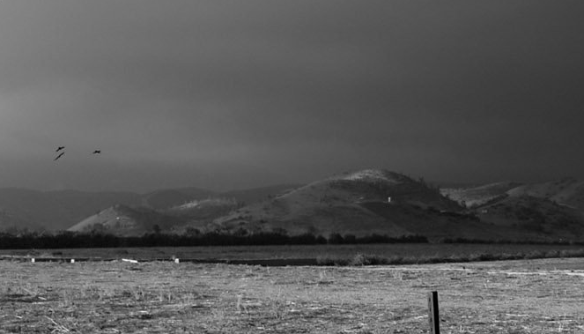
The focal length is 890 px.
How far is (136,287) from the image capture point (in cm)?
3176

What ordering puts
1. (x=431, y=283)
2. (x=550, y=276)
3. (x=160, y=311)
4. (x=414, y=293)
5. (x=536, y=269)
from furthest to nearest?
(x=536, y=269)
(x=550, y=276)
(x=431, y=283)
(x=414, y=293)
(x=160, y=311)

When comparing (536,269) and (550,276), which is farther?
(536,269)

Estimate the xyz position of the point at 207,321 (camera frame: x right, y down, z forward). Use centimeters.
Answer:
(-196, 351, 2059)

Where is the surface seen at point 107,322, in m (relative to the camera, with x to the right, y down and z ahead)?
(-4.15, 3.50, 19.85)

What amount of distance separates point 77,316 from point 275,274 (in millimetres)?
24516

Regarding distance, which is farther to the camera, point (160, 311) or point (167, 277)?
point (167, 277)

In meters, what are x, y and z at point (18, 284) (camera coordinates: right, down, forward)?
(-10.07, 4.38, 32.07)

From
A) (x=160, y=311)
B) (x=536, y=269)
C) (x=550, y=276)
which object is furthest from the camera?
(x=536, y=269)

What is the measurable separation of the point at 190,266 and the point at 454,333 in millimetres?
35008

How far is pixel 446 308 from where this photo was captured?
2644 cm

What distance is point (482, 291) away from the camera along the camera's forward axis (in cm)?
3611

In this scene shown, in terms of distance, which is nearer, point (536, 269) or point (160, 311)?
point (160, 311)

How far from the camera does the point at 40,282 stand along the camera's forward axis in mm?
33958

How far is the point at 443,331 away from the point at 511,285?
876 inches

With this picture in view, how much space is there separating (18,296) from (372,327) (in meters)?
11.5

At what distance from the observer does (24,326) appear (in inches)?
737

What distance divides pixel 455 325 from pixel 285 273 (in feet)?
85.2

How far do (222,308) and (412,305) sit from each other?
5.92 m

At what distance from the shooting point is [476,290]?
120 feet

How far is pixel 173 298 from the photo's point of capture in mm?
26943

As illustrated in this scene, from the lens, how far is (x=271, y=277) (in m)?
42.4

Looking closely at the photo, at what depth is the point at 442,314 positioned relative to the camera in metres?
23.9
